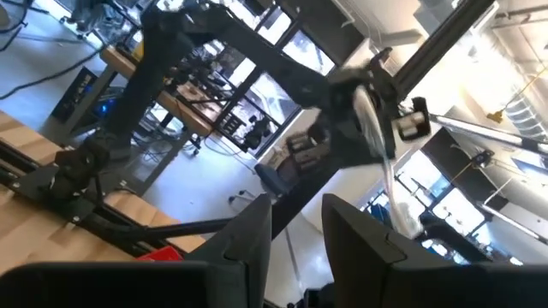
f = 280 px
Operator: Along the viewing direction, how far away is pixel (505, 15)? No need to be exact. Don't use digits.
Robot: two hundred fifty-nine centimetres
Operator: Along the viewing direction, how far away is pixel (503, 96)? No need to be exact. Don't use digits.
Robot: two hundred ninety centimetres
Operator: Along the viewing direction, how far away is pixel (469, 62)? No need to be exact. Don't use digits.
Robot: two hundred eighty-four centimetres
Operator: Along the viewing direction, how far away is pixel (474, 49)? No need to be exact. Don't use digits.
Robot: two hundred sixty-seven centimetres
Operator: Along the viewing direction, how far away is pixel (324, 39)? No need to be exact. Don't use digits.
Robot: four hundred forty-two centimetres
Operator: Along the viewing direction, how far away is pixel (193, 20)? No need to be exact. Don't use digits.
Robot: forty-four centimetres
